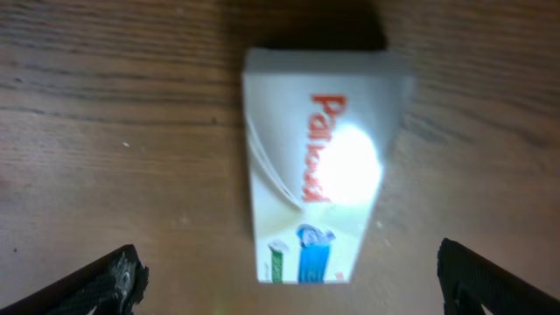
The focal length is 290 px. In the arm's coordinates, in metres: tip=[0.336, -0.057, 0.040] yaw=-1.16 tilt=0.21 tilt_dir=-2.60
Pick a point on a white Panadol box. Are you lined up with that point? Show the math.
White Panadol box: pixel (327, 97)
Spot straight below the gripper: (275, 201)
Offset right in the picture ~ 0.016 m
Offset up in the picture ~ 0.047 m
Picture right, in the arm's axes = (cos(yaw), sin(yaw)) = (cos(-1.16), sin(-1.16)) = (0.399, -0.917)
Picture up, in the arm's axes = (-sin(yaw), cos(yaw)) = (0.917, 0.399)
Move = offset right * picture right + offset up * picture up = 0.016 * (0.399, -0.917) + 0.047 * (0.917, 0.399) = (0.049, 0.004) m
New position = tip + move = (0.336, -0.057) + (0.049, 0.004) = (0.385, -0.053) m
Distance to move = sqrt(0.049**2 + 0.004**2) = 0.049 m
Lined up (within 0.02 m)? 0.049 >= 0.02, so no
